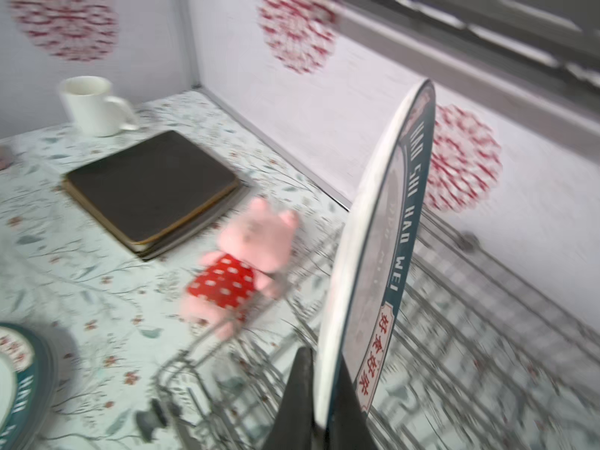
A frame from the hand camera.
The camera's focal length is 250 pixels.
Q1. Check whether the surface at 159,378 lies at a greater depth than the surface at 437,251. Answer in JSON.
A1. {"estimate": false}

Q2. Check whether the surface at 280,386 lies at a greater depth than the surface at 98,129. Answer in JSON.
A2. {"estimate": false}

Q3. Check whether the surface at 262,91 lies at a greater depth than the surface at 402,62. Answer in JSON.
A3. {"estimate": true}

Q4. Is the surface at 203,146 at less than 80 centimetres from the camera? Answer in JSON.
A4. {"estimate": true}

